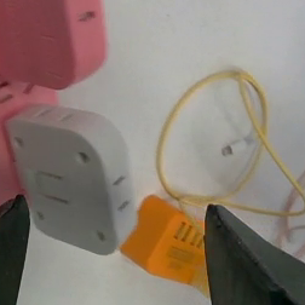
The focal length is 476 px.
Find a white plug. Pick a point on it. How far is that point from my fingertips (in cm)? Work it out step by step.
Where the fingertips would meet: at (116, 212), depth ≈ 14.9 cm
White plug: at (67, 177), depth ≈ 19.8 cm
Ahead = object depth - fingertip depth = 19.8 - 14.9 = 4.9 cm
Right of the fingertips ≈ -2.2 cm
Down from the fingertips ≈ -0.9 cm
Total distance = sqrt(ahead^2 + right^2 + down^2) = sqrt(4.9^2 + (-2.2)^2 + (-0.9)^2) = 5.4 cm
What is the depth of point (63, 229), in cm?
21.7
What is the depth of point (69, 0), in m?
0.165
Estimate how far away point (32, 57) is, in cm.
18.5
